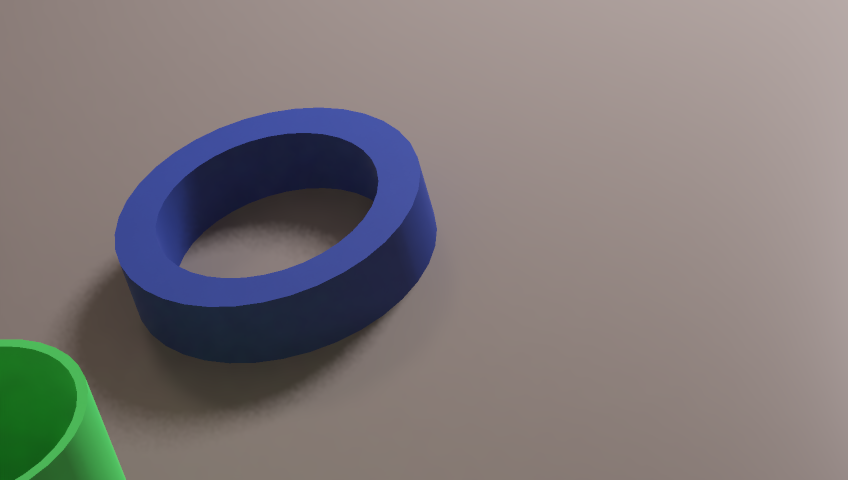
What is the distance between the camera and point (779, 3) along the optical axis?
1.056 meters

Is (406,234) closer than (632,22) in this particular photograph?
Yes

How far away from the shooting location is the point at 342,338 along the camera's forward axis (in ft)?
3.170

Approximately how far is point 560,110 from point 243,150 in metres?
0.110

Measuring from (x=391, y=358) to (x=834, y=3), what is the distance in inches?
8.53

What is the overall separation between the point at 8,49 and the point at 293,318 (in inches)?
9.80

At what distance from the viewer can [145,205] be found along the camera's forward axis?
1.008 meters

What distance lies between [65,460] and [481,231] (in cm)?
23.8

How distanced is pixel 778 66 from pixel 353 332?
0.588 ft

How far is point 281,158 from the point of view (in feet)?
3.373

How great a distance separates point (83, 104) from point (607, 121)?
20.7 cm

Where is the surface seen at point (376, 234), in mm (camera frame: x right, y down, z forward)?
(-15, -2, 965)

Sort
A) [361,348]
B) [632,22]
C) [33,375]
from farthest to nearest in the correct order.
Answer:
[632,22], [361,348], [33,375]

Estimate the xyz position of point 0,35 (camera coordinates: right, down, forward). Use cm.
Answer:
(-16.3, -7.9, 116.2)

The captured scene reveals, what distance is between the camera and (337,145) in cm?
101.6

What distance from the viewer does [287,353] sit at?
0.964m

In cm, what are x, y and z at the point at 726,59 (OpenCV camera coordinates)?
(10.4, -6.2, 103.7)

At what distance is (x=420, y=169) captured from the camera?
0.992m

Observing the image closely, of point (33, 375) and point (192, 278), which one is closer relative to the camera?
point (33, 375)

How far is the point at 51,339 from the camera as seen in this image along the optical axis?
100.2 centimetres

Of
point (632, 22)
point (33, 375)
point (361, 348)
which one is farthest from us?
point (632, 22)

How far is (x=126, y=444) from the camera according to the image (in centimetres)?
95.0
